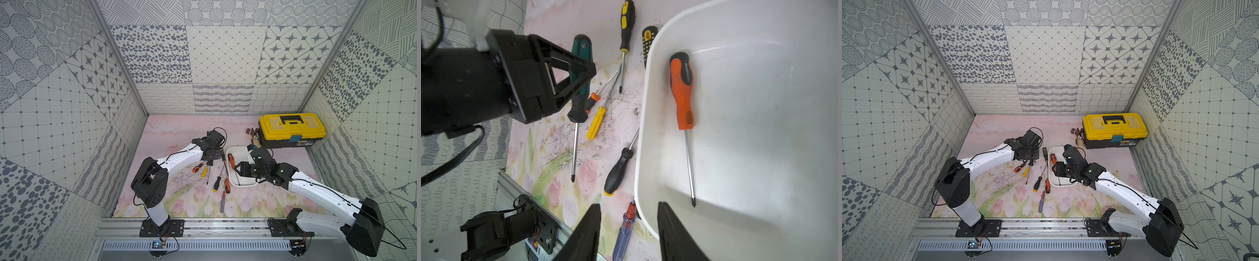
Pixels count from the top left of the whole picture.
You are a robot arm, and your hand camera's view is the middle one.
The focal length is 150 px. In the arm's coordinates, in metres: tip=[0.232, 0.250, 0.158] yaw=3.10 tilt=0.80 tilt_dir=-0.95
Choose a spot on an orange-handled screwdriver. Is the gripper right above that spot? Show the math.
Orange-handled screwdriver: pixel (682, 90)
Spot straight below the gripper: (680, 177)
Gap right in the image ≈ 0.014 m
Gap up in the image ≈ 0.111 m
Image right, in the arm's axes = (cos(yaw), sin(yaw)) = (cos(3.10), sin(3.10)) = (-0.999, 0.042)
Image up, in the arm's axes = (-sin(yaw), cos(yaw)) = (-0.042, -0.999)
Move = gap right × image right + gap up × image up = 0.014 × (-0.999, 0.042) + 0.111 × (-0.042, -0.999) = (-0.019, -0.110) m
Goal = tip + move = (0.232, 0.250) + (-0.019, -0.110) = (0.213, 0.140) m
Distance to move = √((-0.019)² + (-0.110)²) = 0.112 m
Lined up (within 0.02 m)? 0.112 ≥ 0.02, so no
